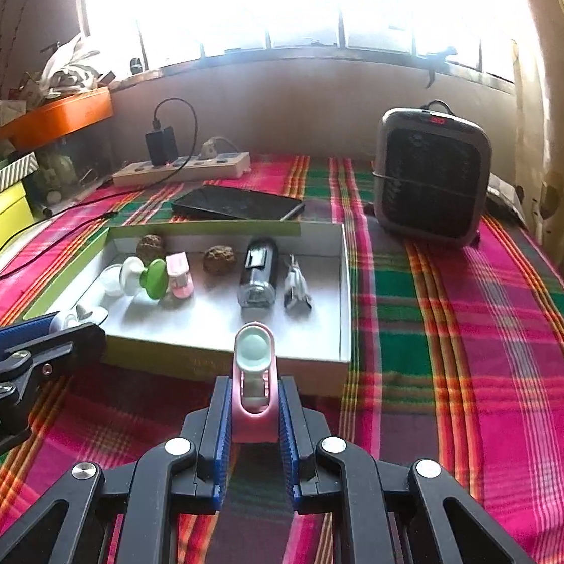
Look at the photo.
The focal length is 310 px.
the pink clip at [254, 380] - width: 17 mm.
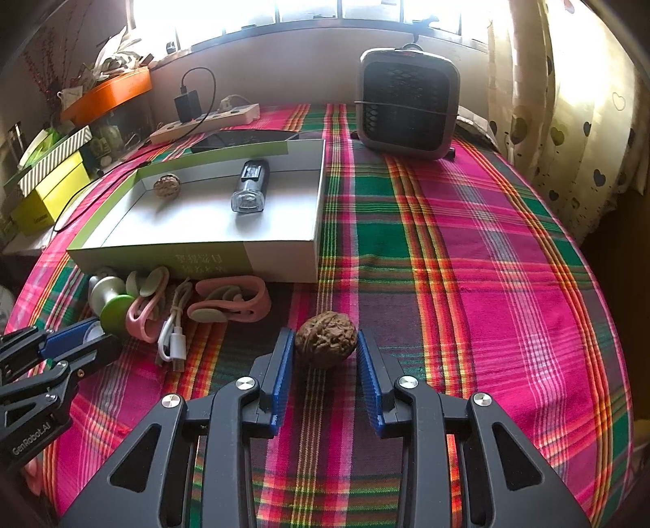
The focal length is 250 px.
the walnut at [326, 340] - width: 30 mm.
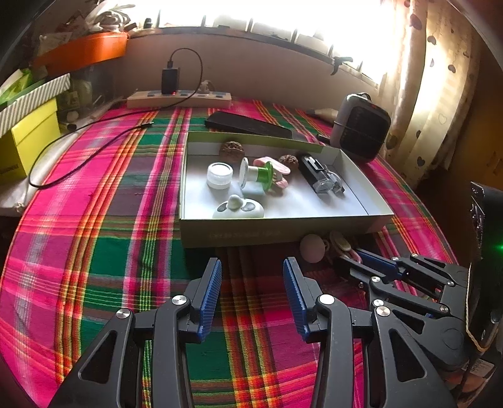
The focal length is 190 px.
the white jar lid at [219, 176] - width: 27 mm.
